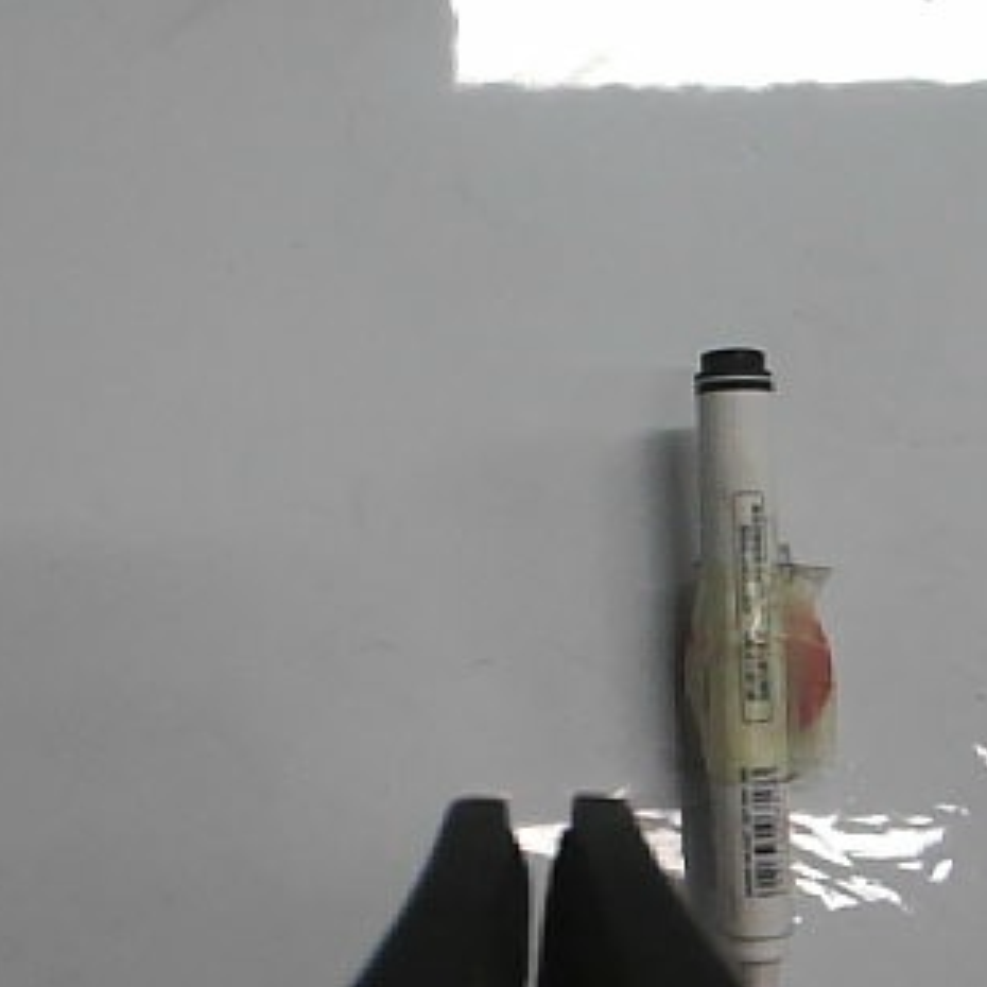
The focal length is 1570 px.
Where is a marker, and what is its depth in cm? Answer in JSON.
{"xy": [740, 641], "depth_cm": 30.3}
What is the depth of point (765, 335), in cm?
33.7
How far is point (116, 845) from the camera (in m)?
0.307
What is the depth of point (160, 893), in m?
0.307
